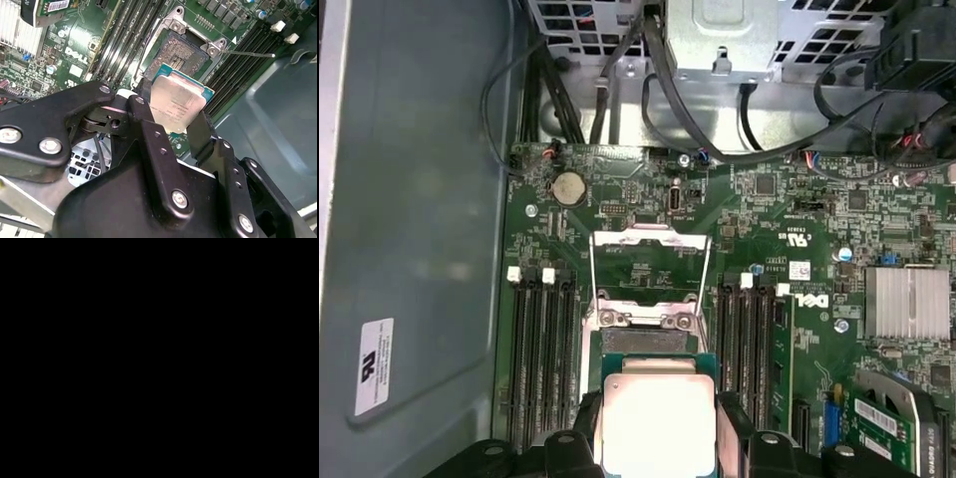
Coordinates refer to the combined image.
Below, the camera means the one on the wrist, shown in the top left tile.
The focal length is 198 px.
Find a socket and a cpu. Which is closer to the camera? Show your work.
Socket: pixel (185, 52), depth ≈ 21.3 cm
Cpu: pixel (178, 101), depth ≈ 14.6 cm
Depths: 14.6 < 21.3
Closer: cpu
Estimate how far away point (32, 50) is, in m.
0.21
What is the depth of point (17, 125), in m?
0.06
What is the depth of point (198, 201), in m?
0.07
